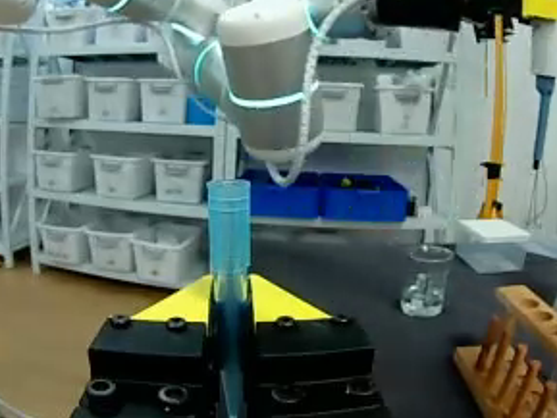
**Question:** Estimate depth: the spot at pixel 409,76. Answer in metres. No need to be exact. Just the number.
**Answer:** 1.7

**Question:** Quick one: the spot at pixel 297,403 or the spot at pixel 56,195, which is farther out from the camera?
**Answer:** spot at pixel 56,195

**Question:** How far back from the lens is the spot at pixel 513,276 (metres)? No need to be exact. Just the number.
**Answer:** 0.6

